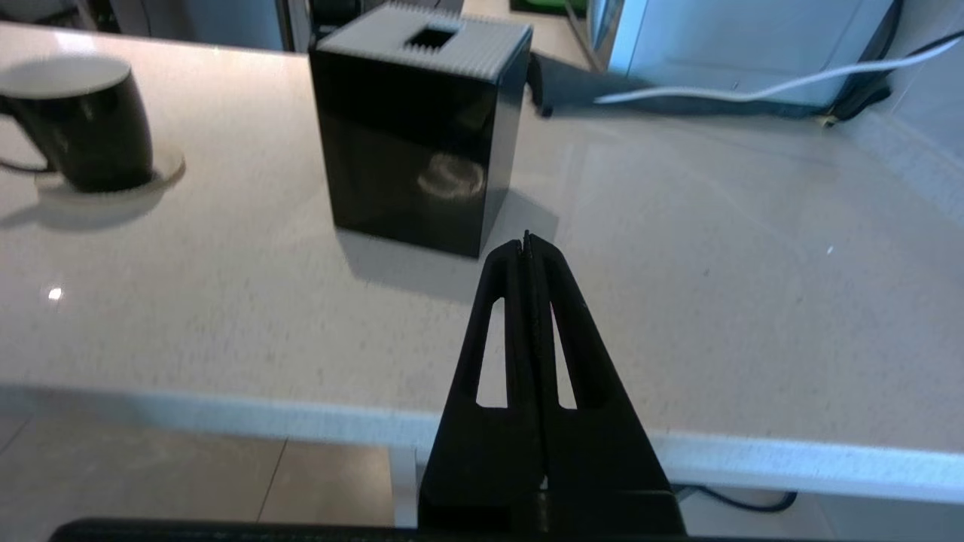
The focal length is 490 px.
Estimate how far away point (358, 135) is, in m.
0.35
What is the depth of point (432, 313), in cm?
34.4
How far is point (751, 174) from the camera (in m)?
0.55
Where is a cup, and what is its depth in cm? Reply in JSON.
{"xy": [83, 124], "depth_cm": 37.1}
